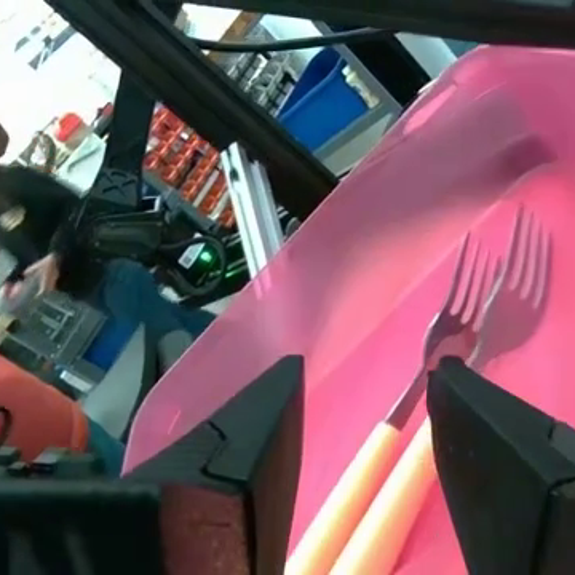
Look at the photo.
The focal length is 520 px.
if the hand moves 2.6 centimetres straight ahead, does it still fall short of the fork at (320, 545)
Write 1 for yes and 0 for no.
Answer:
1
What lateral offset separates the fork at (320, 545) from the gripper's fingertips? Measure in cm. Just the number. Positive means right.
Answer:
-0.9
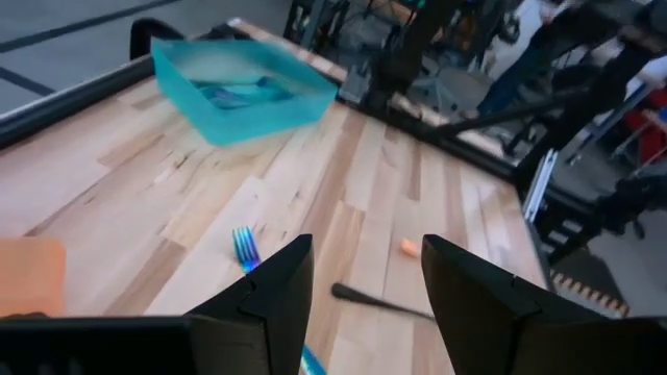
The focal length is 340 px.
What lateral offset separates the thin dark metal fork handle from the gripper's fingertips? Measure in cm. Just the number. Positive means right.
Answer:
-0.2
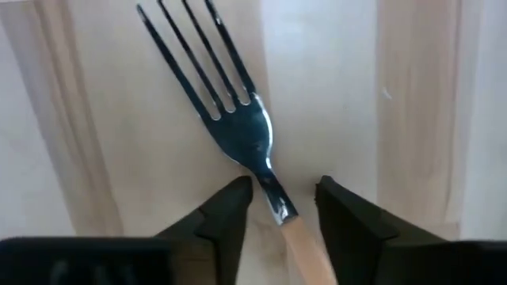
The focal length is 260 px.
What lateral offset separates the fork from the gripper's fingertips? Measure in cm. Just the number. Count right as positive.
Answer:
-1.6
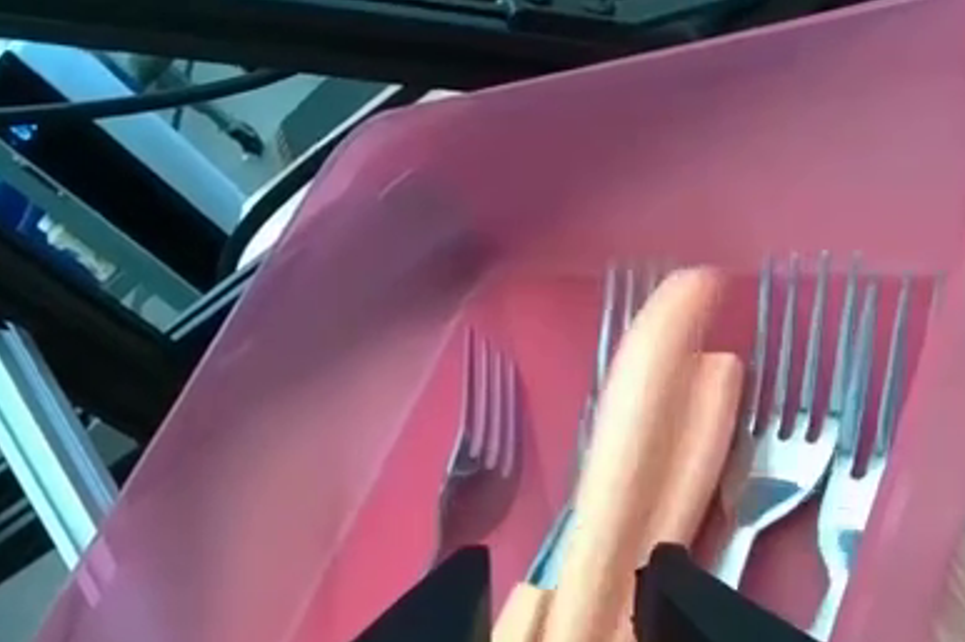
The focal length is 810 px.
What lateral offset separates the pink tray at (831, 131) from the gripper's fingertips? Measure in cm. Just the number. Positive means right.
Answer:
+5.9
